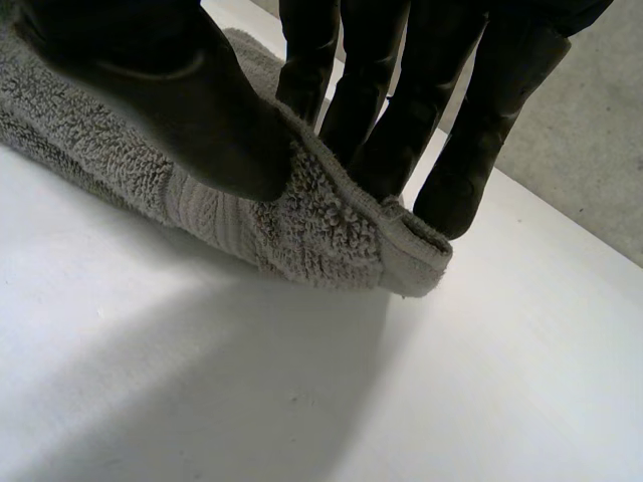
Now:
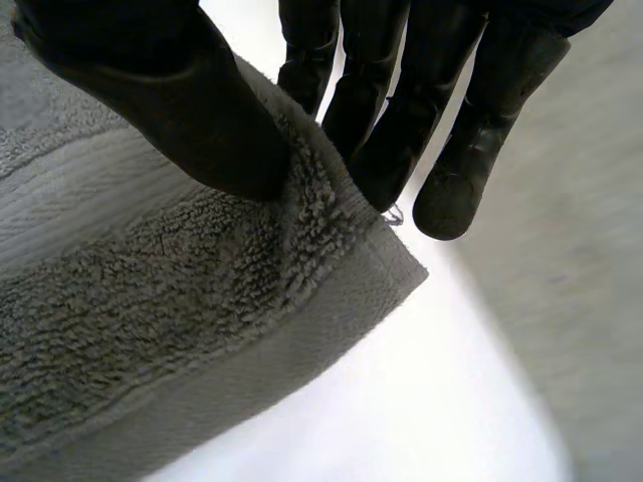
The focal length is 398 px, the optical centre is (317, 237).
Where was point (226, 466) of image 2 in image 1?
[475, 376]
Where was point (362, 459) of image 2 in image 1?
[578, 357]
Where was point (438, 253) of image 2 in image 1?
[513, 188]
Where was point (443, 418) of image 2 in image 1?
[616, 315]
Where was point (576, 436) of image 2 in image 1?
out of view
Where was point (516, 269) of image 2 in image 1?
[595, 173]
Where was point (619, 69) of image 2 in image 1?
out of view
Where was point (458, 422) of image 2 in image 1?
[631, 317]
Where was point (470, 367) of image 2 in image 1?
[604, 271]
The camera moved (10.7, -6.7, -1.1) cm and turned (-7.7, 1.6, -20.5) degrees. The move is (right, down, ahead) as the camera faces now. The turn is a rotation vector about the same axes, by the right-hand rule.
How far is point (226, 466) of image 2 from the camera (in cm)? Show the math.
Match in image 1: (475, 376)
Lens distortion: small
With the camera's turn undone = (475, 376) rotated by (7.7, -1.6, 20.5) degrees = (410, 360)
Shift in x = 410 − 226 = 184 px
Pixels from centre = 410 − 317 = 93 px
Depth = (focal length × move right − pixels from centre × move ahead) ÷ shift = (398 × 10.7 − 93 × (-1.1)) ÷ 184 = (4258.6 − (-102.3)) ÷ 184 = 4360.9 ÷ 184 = 23.7 cm
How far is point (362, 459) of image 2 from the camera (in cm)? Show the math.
Match in image 1: (578, 357)
Lens distortion: small
With the camera's turn undone = (578, 357) rotated by (7.7, -1.6, 20.5) degrees = (506, 376)
Shift in x = 506 − 362 = 144 px
Pixels from centre = 506 − 317 = 189 px
Depth = (focal length × move right − pixels from centre × move ahead) ÷ shift = (398 × 10.7 − 189 × (-1.1)) ÷ 144 = (4258.6 − (-207.9)) ÷ 144 = 4466.5 ÷ 144 = 31.0 cm
